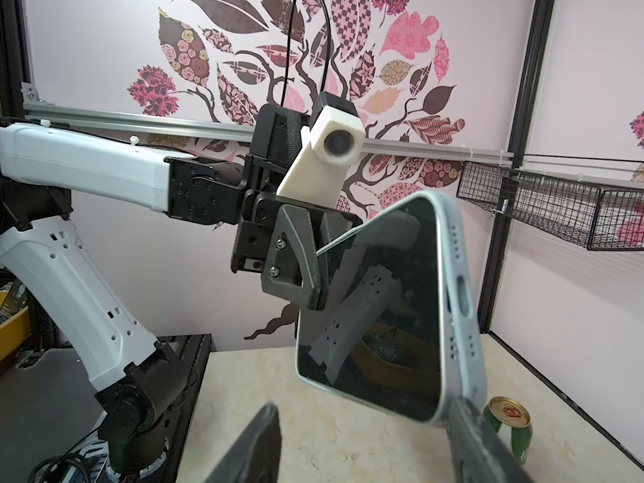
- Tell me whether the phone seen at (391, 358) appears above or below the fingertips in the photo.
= above
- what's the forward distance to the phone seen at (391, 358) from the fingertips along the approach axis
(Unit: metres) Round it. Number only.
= 0.03
